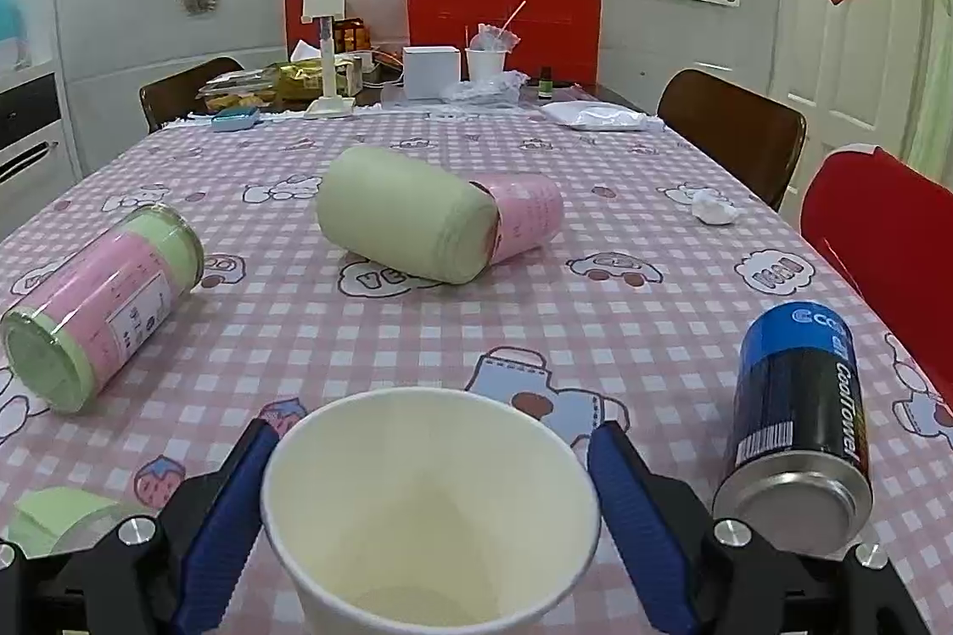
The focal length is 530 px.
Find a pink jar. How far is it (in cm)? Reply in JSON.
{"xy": [528, 215], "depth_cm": 33.8}
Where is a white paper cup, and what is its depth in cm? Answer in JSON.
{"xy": [431, 556], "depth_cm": 13.2}
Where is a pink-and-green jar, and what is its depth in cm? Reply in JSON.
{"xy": [100, 306], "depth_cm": 23.0}
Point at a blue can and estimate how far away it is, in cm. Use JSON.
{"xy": [804, 420], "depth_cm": 14.6}
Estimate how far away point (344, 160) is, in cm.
33.2
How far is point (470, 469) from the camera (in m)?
0.12
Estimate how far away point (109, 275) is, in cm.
24.2
